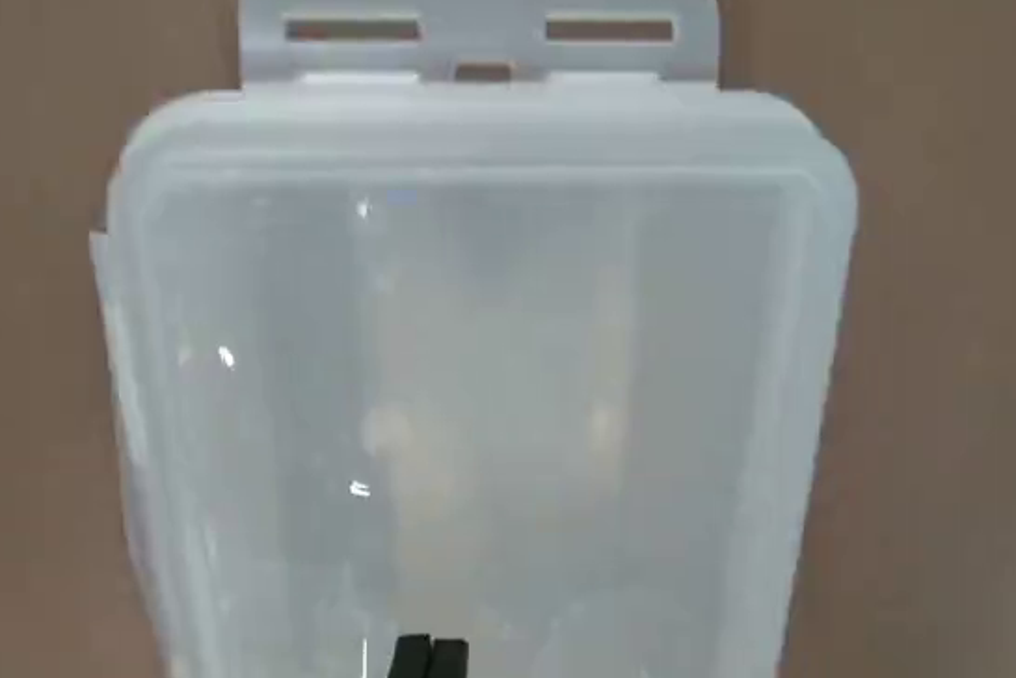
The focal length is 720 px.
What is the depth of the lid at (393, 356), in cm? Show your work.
Actual size ≈ 25.4 cm
Edge pixels: (104, 325), (822, 402)
Apparent size = √((822 − 104)² + (402 − 325)²) = 722 px
Depth = focal length × actual size / apparent size = 720 × 25.4 / 722 = 25.3 cm
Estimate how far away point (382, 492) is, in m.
0.265
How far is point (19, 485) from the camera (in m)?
0.287
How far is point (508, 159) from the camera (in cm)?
20.7
